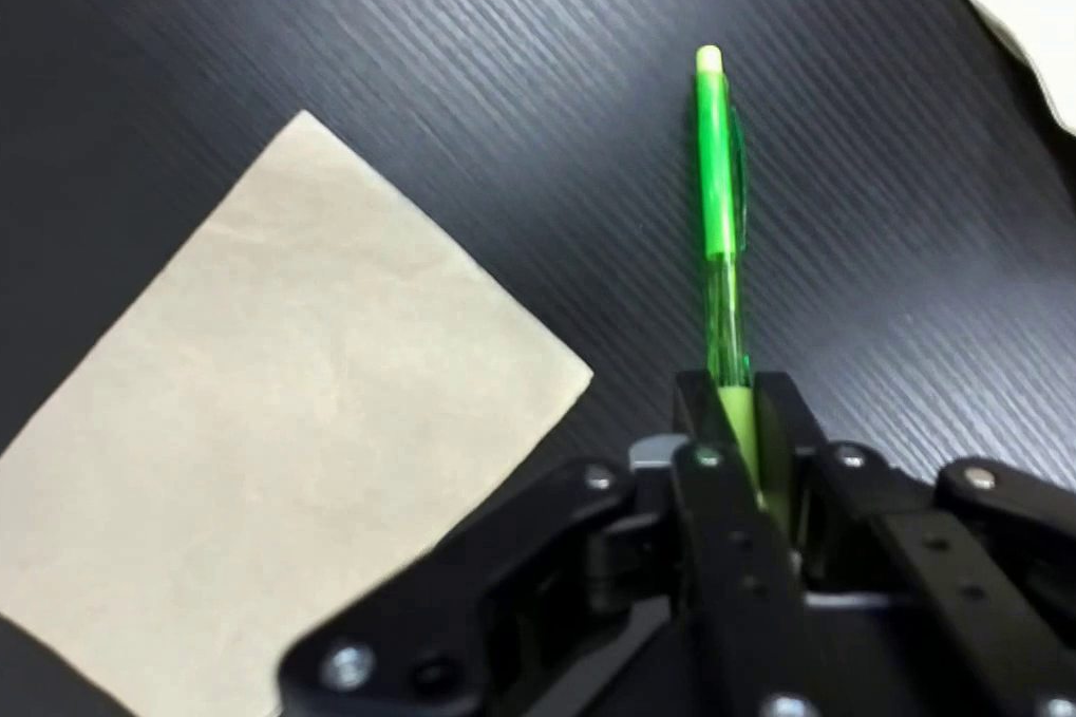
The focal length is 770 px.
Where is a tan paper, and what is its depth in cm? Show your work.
Position in the image: (323, 385)
Opposite edges: (77, 668), (451, 240)
Apparent size = sqrt((451 - 77)^2 + (668 - 240)^2) = 568 px
Actual size ≈ 16.7 cm
Depth = focal length * actual size / apparent size = 770 * 16.7 / 568 = 22.6 cm
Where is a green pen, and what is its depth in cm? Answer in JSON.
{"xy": [717, 127], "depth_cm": 19.2}
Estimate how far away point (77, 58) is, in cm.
19.8
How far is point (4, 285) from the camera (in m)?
0.207
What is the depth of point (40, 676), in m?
0.226
